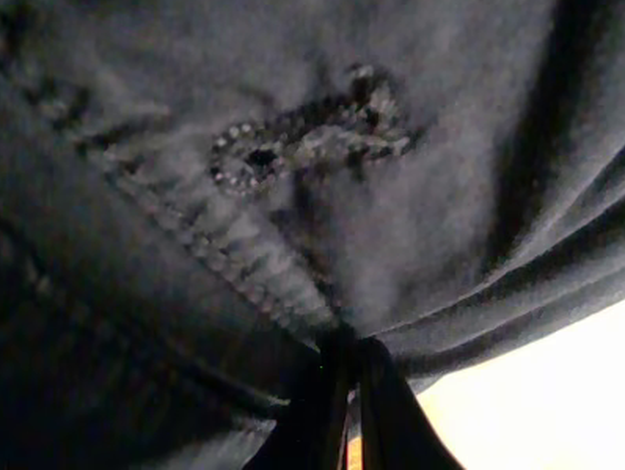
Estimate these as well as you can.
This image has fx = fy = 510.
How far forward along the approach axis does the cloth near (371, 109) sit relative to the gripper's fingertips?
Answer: Around 0.6 centimeters forward.
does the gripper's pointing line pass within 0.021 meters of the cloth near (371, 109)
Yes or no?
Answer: No
